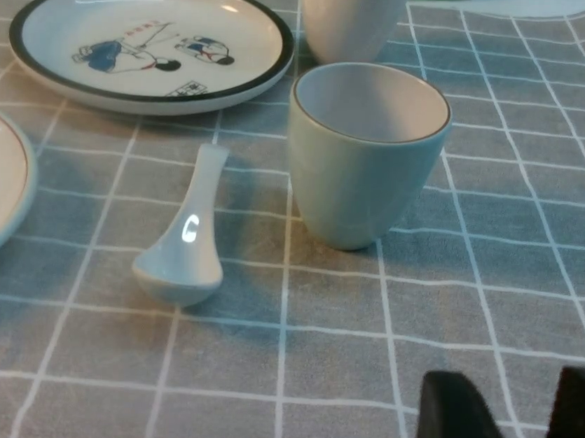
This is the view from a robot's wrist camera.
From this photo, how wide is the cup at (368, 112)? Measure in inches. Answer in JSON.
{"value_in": 2.7}
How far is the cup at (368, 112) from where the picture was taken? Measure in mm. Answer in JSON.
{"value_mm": 335}
